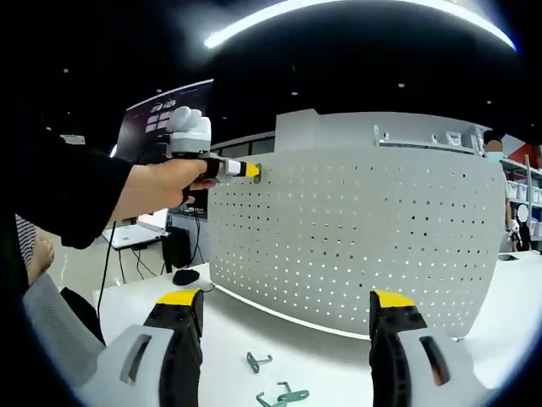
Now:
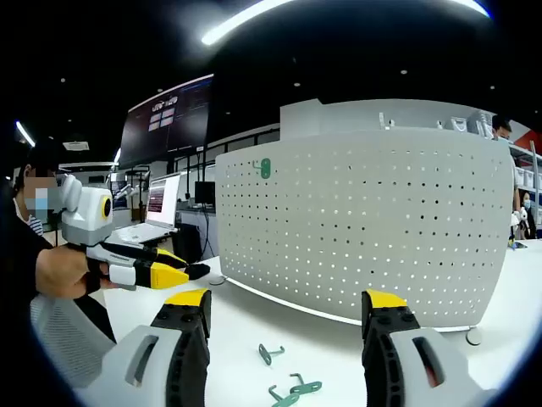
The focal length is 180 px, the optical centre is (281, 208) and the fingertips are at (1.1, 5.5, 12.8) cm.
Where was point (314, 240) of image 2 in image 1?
[304, 252]
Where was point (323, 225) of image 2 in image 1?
[314, 238]
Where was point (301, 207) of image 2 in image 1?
[293, 219]
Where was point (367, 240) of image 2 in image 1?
[358, 254]
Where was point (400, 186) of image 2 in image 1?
[392, 202]
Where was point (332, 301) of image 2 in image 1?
[320, 312]
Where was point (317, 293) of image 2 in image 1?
[305, 304]
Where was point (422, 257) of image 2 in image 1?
[411, 271]
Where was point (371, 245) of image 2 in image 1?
[361, 259]
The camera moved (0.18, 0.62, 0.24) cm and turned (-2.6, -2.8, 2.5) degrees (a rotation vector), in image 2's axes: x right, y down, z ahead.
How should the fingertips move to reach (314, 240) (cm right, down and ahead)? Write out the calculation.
In image 1: (304, 252)
Lens distortion: small
Without the rotation = (304, 252) rotated by (2.6, 2.8, -2.5) degrees = (314, 243)
Disparity in y = 243 - 240 = 3 px, too small to triangulate
Depth ≈ 33.4 cm
Right of the camera ≈ 6.2 cm
Down from the camera ≈ 6.1 cm
Offset = (right, down, depth) - fingertips = (6.2, 6.1, 33.4) - (1.1, 5.5, 12.8) = (5.1, 0.6, 20.6) cm
Would closing now pinch that exact spot? no
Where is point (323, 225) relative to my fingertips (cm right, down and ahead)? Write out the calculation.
In image 1: (314, 238)
Lens distortion: small
Without the rotation = (314, 238) rotated by (2.6, 2.8, -2.5) degrees = (324, 228)
Disparity in y = 228 - 225 = 3 px, too small to triangulate
Depth ≈ 32.1 cm
Right of the camera ≈ 7.7 cm
Down from the camera ≈ 3.1 cm
Offset = (right, down, depth) - fingertips = (7.7, 3.1, 32.1) - (1.1, 5.5, 12.8) = (6.6, -2.4, 19.3) cm
Would closing now pinch that exact spot? no
